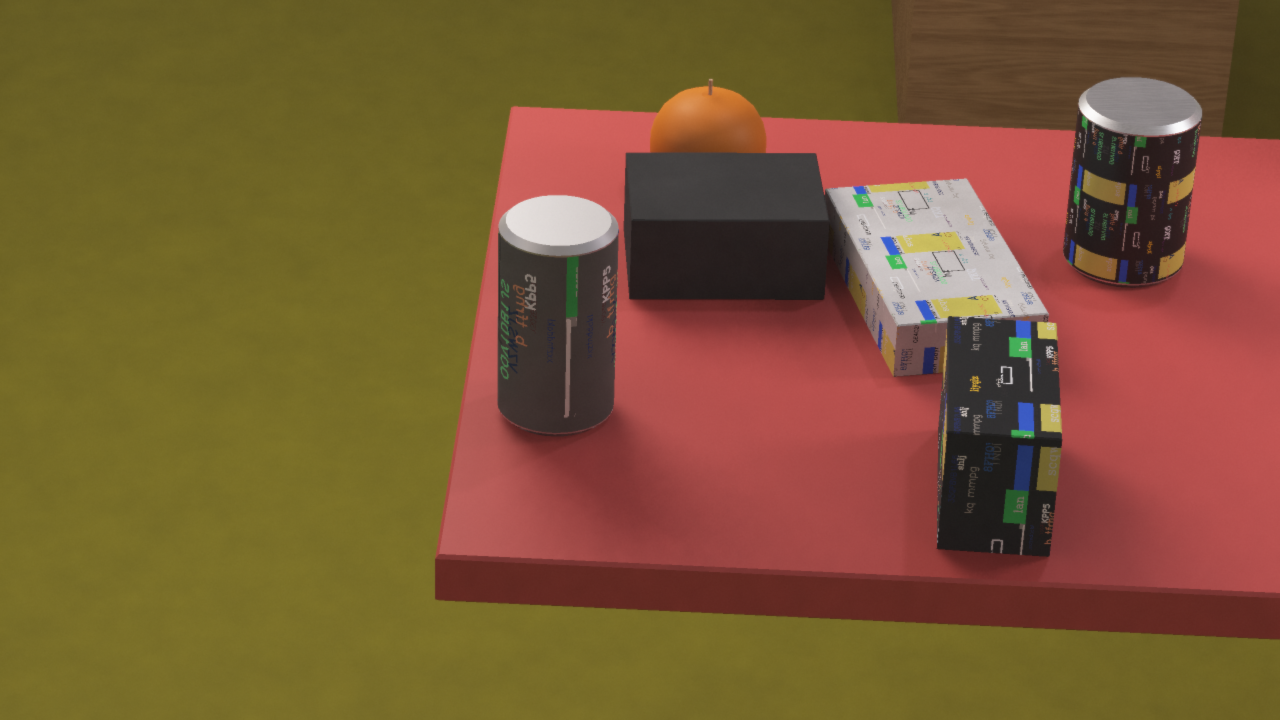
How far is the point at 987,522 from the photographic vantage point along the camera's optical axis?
1.76m

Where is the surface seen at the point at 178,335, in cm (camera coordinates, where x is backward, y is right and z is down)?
(-335.4, -46.6, -2.5)

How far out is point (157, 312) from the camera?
3.39m

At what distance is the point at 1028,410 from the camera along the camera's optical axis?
69.02 inches

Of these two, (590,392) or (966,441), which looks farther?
(590,392)

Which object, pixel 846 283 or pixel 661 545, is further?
pixel 846 283

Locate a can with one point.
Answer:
[1131, 181]

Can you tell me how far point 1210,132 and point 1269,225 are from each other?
1.57m

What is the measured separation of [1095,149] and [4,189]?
1.89m

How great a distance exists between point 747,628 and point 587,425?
3.656 feet

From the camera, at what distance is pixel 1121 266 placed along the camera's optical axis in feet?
6.59

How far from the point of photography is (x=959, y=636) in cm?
294.3

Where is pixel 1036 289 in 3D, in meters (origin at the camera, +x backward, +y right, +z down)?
(-2.016, 0.241, -0.043)

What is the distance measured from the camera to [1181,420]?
1891mm

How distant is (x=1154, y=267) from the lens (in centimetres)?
201.2

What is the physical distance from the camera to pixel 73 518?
3.06m

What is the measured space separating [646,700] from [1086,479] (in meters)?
1.07

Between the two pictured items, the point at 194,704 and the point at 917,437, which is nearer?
the point at 917,437
